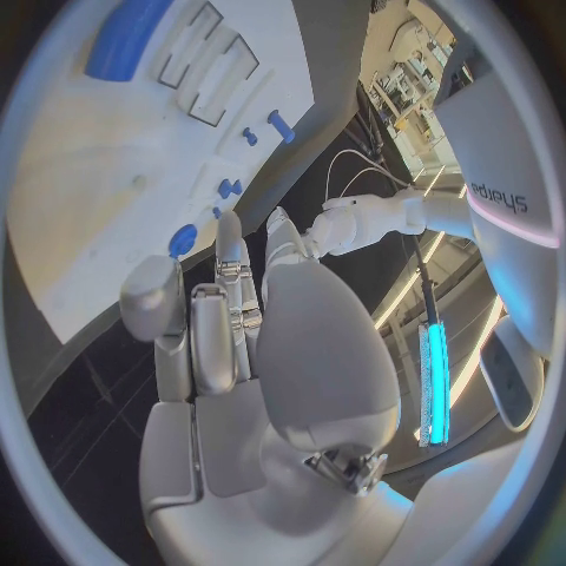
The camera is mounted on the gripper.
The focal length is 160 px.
Estimate the camera's range to pixel (146, 177). I need it in cm. Round it. Don't use digits.
eleven centimetres

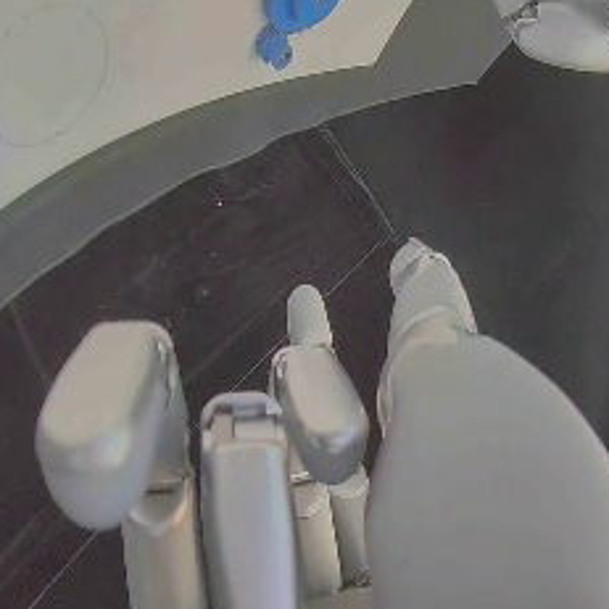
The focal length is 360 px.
Estimate the camera's range to pixel (370, 235). I need it in cm. Round it. Don't use digits.
ninety centimetres

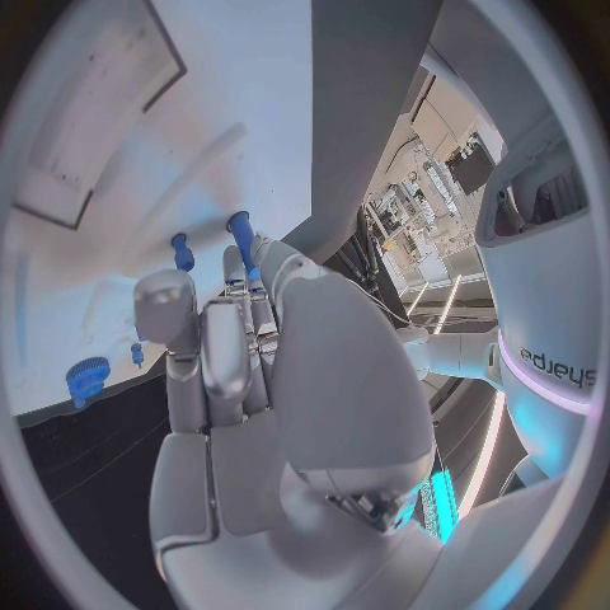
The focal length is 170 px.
Estimate the camera's range to pixel (336, 158). I need it in cm. Round it. Don't use digits.
fifteen centimetres

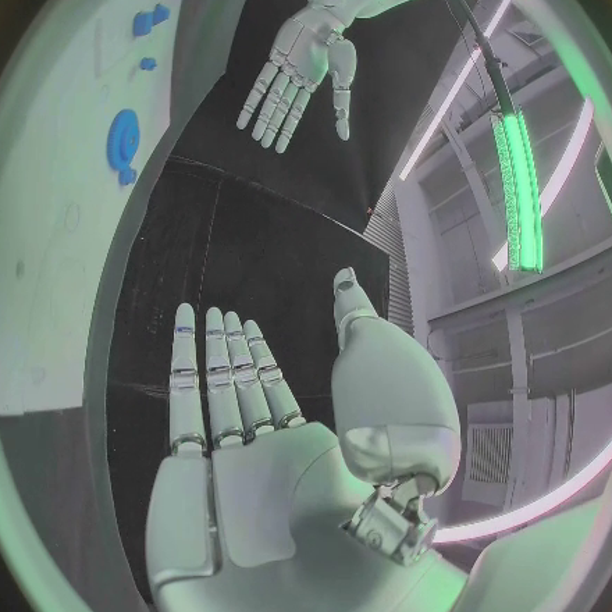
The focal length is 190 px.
Estimate the camera's range to pixel (469, 227). I need it in cm. Round it. Don't use digits.
one hundred eighty-three centimetres

